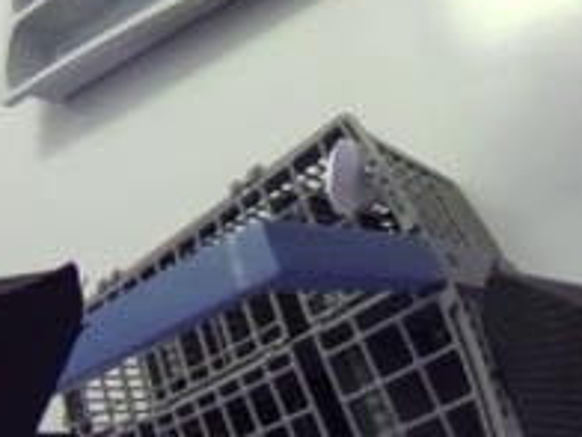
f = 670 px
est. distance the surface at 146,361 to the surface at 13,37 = 40.5 centimetres
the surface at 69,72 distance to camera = 54.6 centimetres
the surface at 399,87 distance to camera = 39.8 centimetres
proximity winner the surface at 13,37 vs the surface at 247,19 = The surface at 247,19
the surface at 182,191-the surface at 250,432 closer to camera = The surface at 250,432
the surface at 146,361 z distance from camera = 31.9 centimetres
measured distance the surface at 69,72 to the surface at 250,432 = 38.2 centimetres
